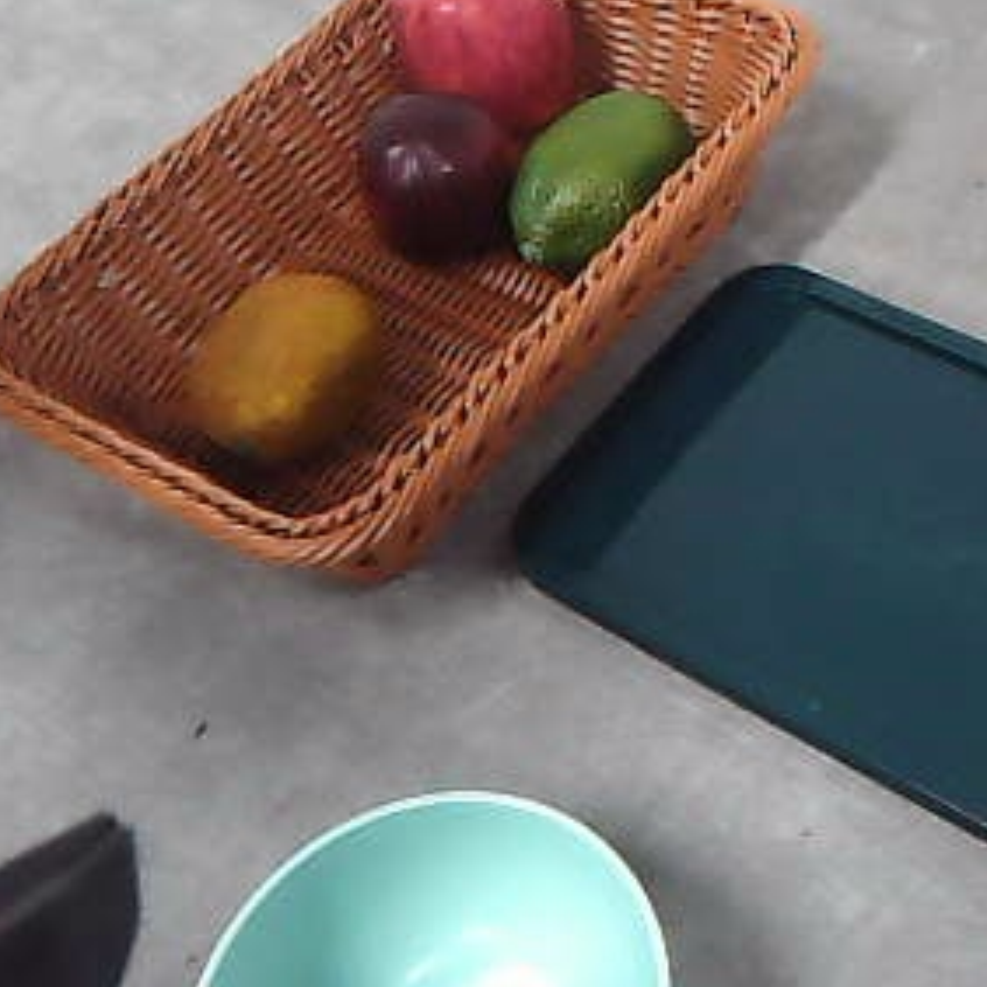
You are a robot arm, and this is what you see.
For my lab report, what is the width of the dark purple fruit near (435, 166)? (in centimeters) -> approximately 5.2 centimeters
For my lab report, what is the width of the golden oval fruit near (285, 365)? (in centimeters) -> approximately 5.8 centimeters
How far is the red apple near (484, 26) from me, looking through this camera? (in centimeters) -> approximately 59.5 centimeters
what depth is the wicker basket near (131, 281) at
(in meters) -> approximately 0.579 meters
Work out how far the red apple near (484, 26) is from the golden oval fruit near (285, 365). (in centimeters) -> approximately 15.9 centimeters
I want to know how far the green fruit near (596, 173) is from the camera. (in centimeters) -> approximately 55.7 centimeters
